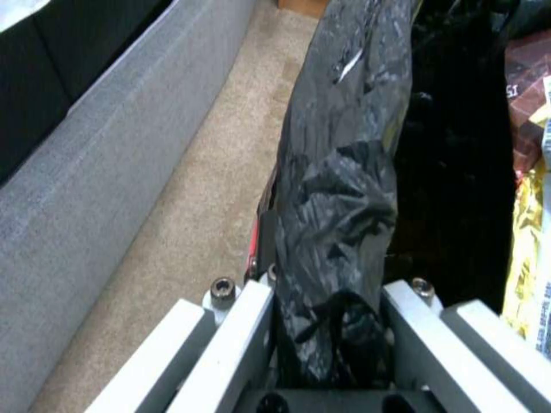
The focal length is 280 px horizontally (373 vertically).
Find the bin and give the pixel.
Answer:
(453, 201)

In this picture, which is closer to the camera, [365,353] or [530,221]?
[365,353]

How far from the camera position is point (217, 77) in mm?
623

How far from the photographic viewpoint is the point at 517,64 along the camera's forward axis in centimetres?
15.1

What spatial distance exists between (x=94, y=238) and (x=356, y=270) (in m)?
0.396

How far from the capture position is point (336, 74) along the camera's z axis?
8.7 centimetres

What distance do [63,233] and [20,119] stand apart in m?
0.099

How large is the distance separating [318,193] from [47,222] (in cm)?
32.9

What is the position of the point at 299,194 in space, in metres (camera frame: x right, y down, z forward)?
(0.007, -0.002, 0.079)

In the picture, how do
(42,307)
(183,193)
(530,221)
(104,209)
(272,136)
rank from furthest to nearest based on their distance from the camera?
1. (272,136)
2. (183,193)
3. (104,209)
4. (42,307)
5. (530,221)

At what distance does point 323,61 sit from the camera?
9.1cm

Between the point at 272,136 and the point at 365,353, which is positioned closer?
the point at 365,353

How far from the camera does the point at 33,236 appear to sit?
0.279 m

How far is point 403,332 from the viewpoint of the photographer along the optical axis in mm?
76

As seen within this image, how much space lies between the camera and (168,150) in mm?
495

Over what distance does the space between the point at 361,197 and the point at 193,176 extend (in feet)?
1.673

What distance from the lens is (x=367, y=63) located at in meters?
0.083

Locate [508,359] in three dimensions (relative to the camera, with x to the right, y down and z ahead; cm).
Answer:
(5.4, 2.7, 6.5)
